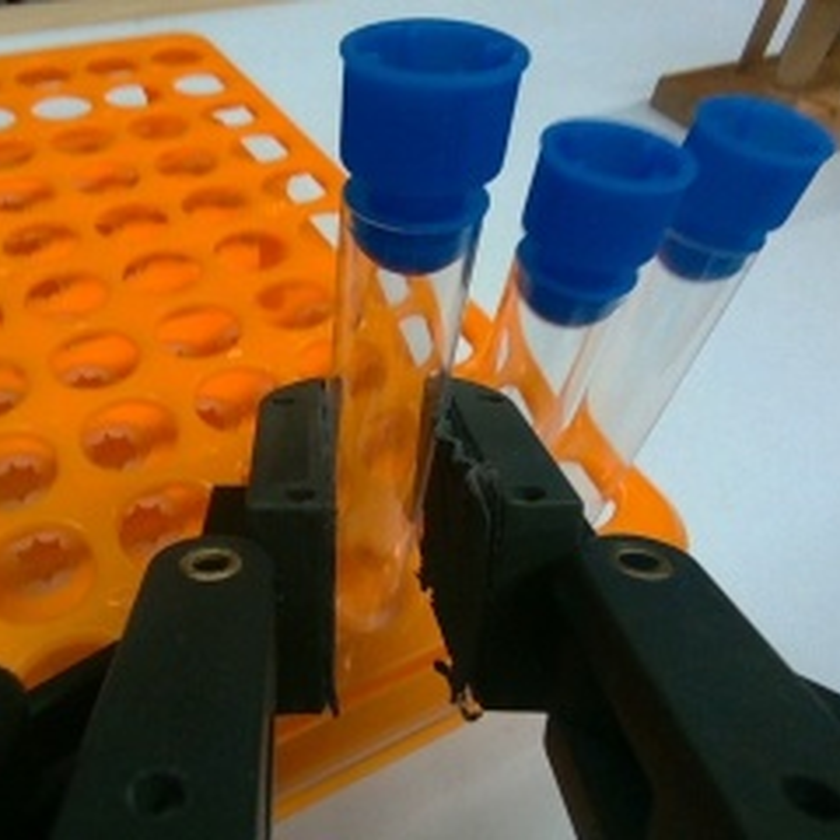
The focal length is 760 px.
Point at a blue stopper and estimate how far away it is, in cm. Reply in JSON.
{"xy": [757, 148], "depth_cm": 7.5}
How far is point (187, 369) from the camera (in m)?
0.155
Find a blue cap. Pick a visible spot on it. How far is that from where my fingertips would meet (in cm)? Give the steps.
Where the fingertips would meet: at (373, 472), depth ≈ 11.4 cm
Blue cap: at (614, 173), depth ≈ 7.0 cm
Forward = object depth - fingertip depth = 7.0 - 11.4 = -4.4 cm
Right of the fingertips ≈ 1.9 cm
Down from the fingertips ≈ -3.0 cm
Total distance = √(forward² + right² + down²) = √((-4.4)² + 1.9² + (-3.0)²) = 5.7 cm
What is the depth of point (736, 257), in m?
0.084
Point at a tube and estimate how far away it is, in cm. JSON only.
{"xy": [435, 180], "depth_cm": 6.1}
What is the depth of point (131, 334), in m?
0.161
